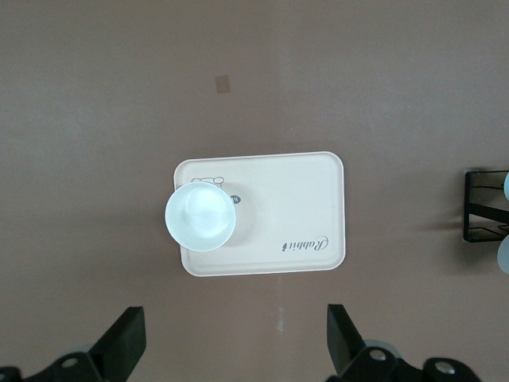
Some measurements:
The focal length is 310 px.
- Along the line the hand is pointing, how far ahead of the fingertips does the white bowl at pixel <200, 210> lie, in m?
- Roughly 0.394 m.
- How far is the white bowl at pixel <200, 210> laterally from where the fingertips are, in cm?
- I'd say 9.2 cm left.
